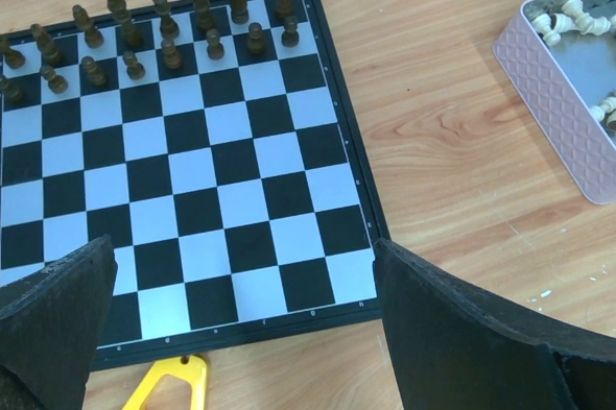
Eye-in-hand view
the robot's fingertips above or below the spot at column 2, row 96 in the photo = Below
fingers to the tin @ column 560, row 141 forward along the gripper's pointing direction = 7.3 inches
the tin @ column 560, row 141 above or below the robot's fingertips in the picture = Above
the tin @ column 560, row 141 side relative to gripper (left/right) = Right
